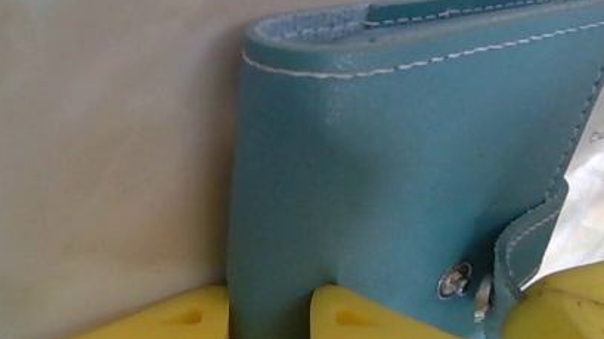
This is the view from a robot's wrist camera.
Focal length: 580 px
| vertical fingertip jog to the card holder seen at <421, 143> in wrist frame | up by 1.2 in |
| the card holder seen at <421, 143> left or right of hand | right |
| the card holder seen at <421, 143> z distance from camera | 3.3 in |
